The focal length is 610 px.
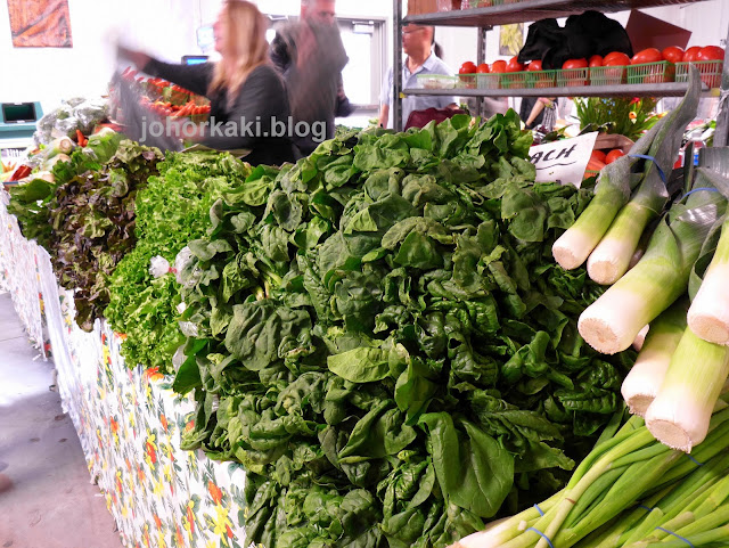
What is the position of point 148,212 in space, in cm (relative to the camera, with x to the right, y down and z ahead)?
(-74, -21, 209)

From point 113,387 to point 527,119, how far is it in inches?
222

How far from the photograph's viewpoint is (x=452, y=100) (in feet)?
18.2

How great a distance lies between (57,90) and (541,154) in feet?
28.1

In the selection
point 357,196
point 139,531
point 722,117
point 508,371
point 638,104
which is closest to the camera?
point 508,371

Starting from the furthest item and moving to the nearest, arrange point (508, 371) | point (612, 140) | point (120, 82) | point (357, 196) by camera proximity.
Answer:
1. point (120, 82)
2. point (612, 140)
3. point (357, 196)
4. point (508, 371)

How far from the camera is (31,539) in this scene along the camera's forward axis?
8.76 feet

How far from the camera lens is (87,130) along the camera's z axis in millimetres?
4809

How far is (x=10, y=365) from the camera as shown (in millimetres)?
4598

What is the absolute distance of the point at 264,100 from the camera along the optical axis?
11.6 feet

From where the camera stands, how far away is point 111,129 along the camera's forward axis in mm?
4480

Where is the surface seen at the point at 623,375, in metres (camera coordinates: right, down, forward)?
(0.43, 0.17, 1.02)

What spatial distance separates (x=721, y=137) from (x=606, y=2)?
2.30 m

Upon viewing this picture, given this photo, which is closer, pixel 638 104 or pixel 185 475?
pixel 185 475

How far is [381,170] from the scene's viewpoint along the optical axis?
1.16 metres

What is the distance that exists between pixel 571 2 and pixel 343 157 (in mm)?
2776

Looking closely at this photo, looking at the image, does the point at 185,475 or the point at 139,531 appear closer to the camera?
the point at 185,475

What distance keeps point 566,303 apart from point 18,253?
4.82m

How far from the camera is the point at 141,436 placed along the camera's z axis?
1950 mm

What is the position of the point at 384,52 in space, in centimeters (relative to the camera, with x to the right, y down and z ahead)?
(28, -313, 864)

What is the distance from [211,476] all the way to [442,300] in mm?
752

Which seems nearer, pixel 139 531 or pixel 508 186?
pixel 508 186

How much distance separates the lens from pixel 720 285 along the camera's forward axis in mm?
769
